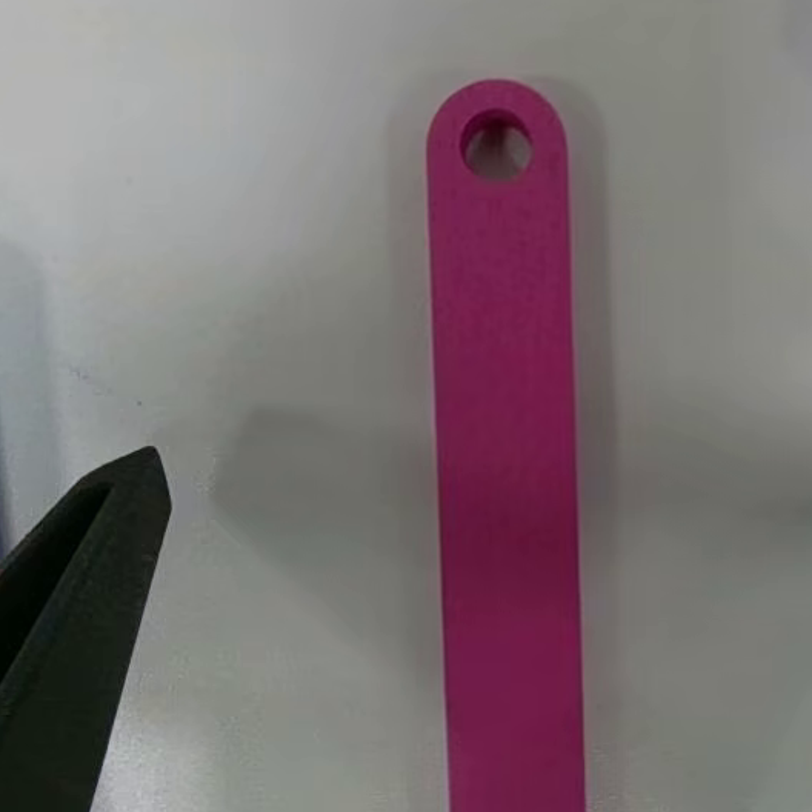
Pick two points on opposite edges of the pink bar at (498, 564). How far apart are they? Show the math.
Real span: about 1.8 cm
Opposite edges: (440, 566), (578, 562)
Apparent span = sqrt((578 - 440)^2 + (566 - 562)^2) = 138 px
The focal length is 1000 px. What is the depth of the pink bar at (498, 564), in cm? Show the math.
Distance = focal length * real span / apparent span = 1000 * 1.8 / 138 = 13.0 cm
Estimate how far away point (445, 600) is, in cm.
12.8
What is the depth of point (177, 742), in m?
0.137
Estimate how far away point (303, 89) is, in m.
0.132
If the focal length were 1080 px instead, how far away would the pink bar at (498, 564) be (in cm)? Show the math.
Distance = focal length * real span / apparent span = 1080 * 1.8 / 138 = 14.1 cm
